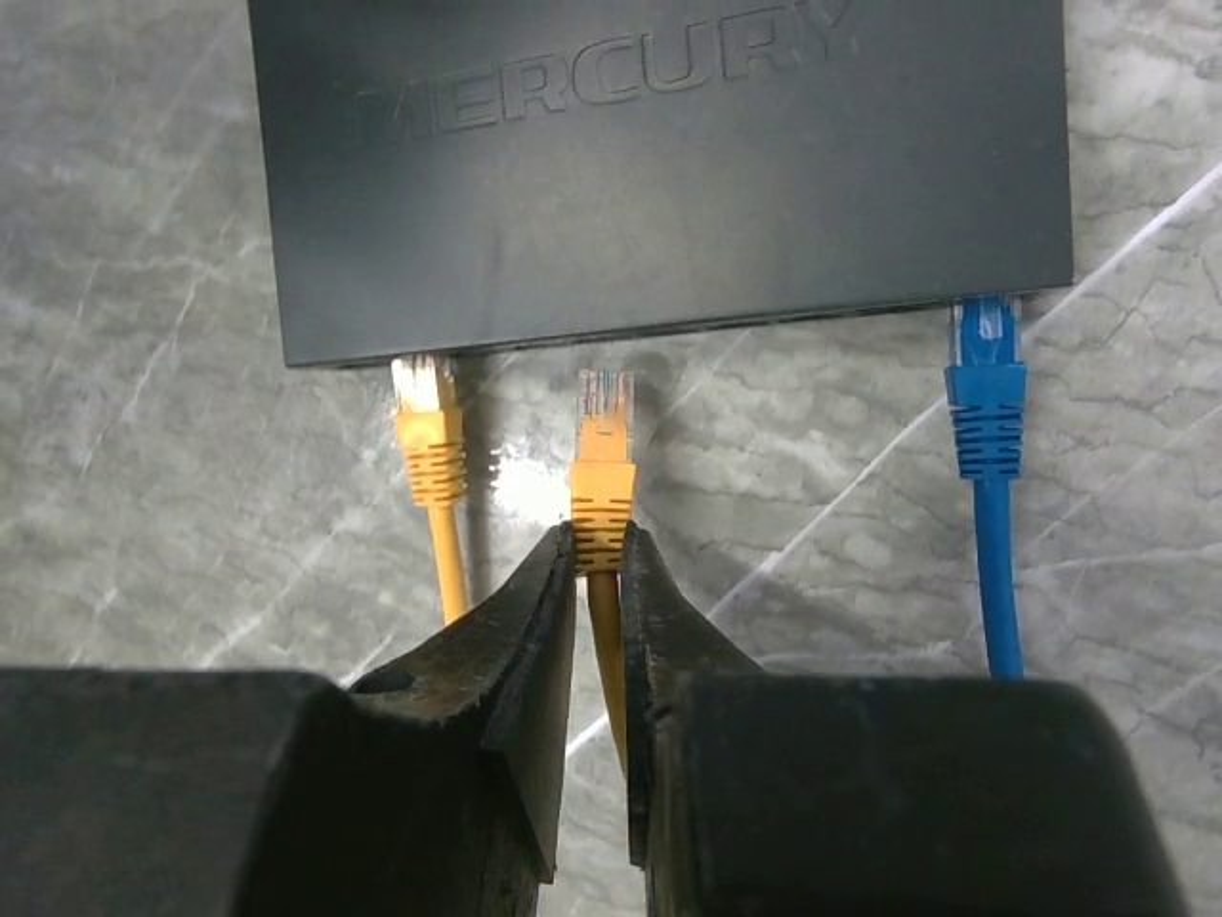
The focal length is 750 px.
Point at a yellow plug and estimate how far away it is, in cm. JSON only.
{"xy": [430, 415], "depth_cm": 16.9}
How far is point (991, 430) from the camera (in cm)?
14.0
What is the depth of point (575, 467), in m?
0.144
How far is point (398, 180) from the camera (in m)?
0.156
